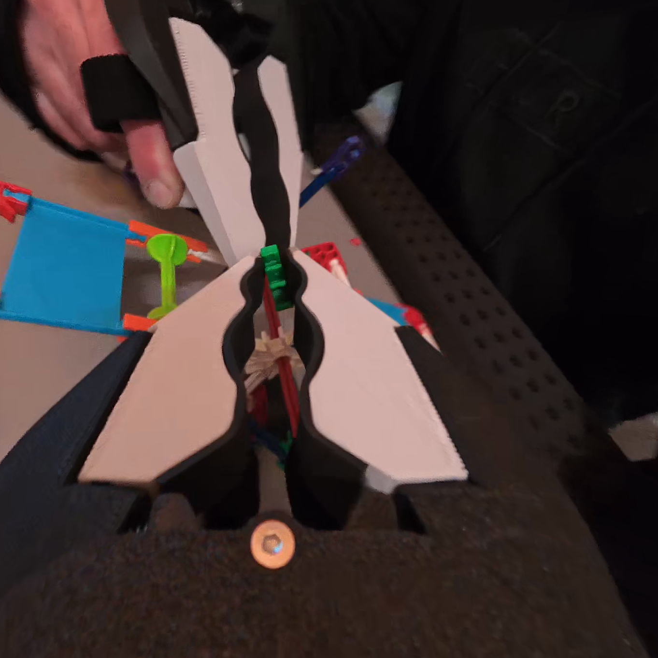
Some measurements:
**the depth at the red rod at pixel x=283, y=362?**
Roughly 153 millimeters.

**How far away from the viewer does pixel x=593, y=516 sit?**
Roughly 284 millimeters.

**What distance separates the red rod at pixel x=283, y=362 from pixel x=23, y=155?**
Roughly 290 millimeters.

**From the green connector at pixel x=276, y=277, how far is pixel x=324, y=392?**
Roughly 70 millimeters.

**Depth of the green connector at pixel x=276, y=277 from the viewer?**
Roughly 140 millimeters.

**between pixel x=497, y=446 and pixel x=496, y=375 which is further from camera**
Pixel x=496, y=375.

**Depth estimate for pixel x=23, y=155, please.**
Roughly 267 millimeters.

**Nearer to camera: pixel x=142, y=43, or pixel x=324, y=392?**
Pixel x=324, y=392.

